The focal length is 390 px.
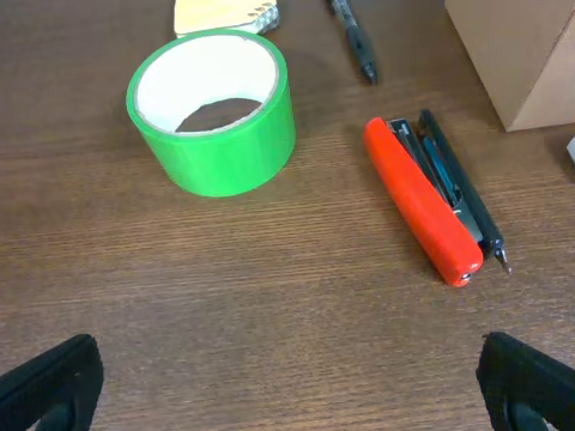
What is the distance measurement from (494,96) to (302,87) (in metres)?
0.12

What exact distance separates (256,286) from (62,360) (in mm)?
126

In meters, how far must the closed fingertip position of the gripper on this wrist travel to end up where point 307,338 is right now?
0.10

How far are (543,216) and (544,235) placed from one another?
12mm

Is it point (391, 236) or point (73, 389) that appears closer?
point (73, 389)

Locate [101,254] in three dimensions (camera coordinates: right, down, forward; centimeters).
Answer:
(-10.6, 2.2, 22.3)

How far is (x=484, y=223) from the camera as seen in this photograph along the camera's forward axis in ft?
0.62

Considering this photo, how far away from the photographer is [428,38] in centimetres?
28.3

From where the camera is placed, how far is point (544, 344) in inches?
6.82

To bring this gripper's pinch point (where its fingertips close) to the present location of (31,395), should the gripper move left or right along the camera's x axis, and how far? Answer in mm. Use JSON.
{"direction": "left", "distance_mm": 48}

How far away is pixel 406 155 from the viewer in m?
0.21

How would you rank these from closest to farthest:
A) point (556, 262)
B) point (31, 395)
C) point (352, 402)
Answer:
point (31, 395) < point (352, 402) < point (556, 262)

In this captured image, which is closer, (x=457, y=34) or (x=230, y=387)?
(x=230, y=387)

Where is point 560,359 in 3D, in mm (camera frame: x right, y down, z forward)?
(122, 65, 169)

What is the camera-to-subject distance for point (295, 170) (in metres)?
0.24

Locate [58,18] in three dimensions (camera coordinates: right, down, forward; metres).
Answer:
(-0.204, -0.176, 0.349)

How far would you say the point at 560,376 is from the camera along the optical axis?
0.07 meters

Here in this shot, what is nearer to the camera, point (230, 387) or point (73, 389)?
point (73, 389)

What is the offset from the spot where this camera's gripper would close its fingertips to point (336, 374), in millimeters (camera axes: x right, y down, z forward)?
(21, 39, 82)

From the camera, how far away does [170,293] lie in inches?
8.12

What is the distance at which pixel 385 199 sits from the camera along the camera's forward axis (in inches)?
8.66

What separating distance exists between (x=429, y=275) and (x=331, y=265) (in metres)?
0.05

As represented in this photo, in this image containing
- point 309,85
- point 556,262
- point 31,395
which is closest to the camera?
point 31,395

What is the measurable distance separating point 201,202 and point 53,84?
0.578 ft

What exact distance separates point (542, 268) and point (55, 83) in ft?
1.16

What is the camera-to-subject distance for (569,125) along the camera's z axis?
0.23 meters

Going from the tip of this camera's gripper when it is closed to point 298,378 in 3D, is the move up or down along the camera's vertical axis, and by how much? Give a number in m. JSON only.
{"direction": "down", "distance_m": 0.041}
